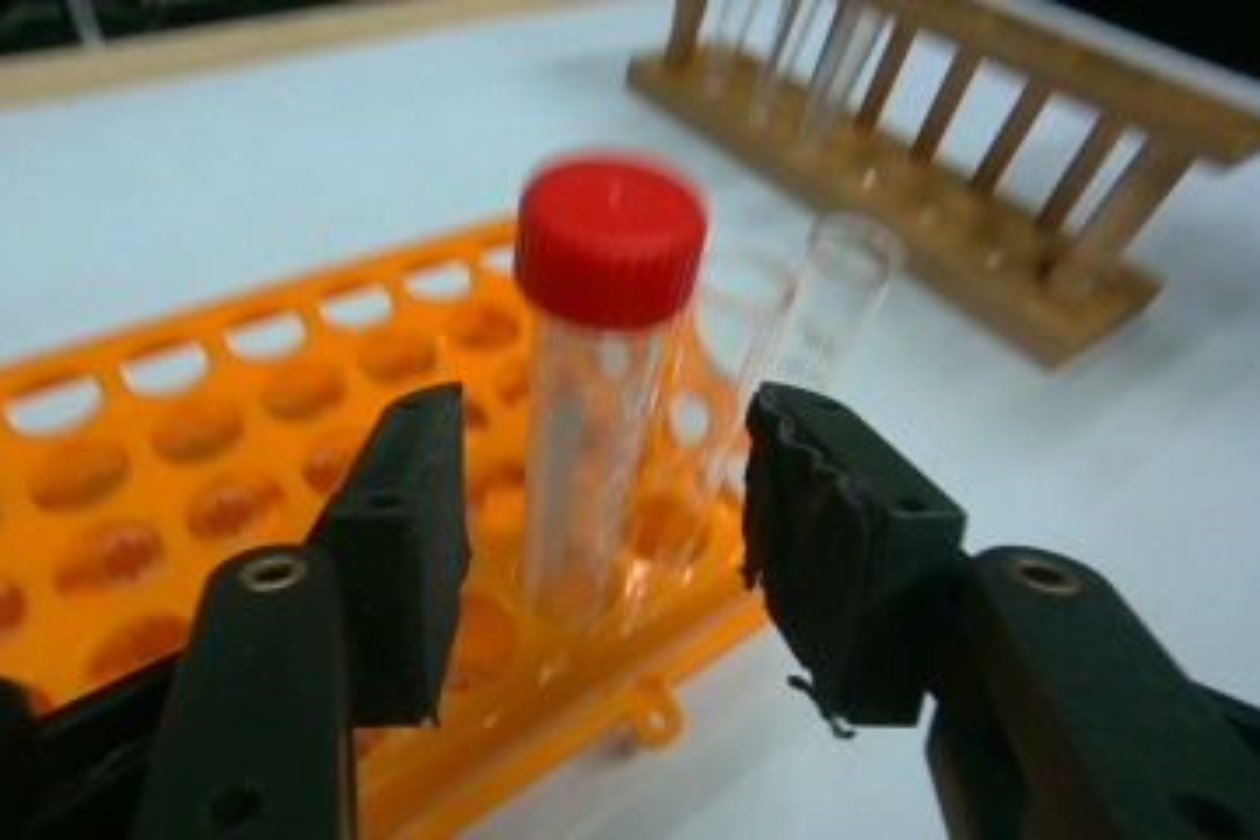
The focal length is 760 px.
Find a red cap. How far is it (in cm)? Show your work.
Pixel: (614, 222)
Edge pixels: (519, 241), (701, 241)
Apparent span = 701 − 519 = 182 px
Actual span ≈ 1.9 cm
Distance = focal length × actual span / apparent span = 760 × 1.9 / 182 = 7.9 cm
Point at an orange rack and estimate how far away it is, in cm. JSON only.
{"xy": [29, 498], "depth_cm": 13.9}
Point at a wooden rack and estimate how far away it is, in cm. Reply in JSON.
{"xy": [1037, 271], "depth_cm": 28.0}
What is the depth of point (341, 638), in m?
0.063
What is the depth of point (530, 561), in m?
0.125
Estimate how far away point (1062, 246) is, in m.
0.292
